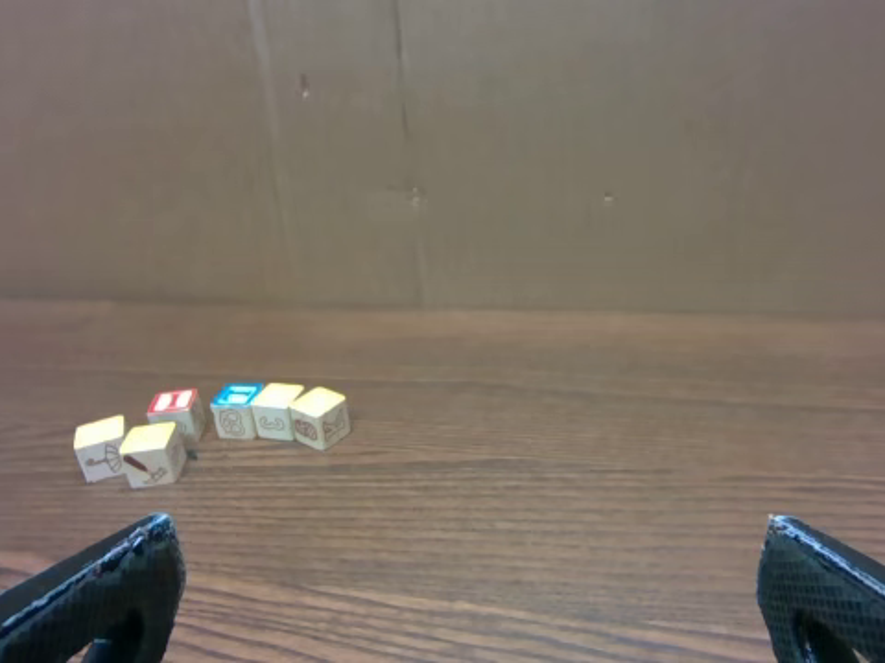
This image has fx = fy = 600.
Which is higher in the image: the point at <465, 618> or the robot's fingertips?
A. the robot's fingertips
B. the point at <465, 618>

A

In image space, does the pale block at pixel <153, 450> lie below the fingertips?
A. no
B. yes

A

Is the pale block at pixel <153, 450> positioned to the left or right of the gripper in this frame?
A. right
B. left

B

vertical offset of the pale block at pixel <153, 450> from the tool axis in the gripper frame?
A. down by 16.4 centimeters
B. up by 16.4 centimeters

A

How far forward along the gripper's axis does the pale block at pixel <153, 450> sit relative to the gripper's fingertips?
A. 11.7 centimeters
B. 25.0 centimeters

B

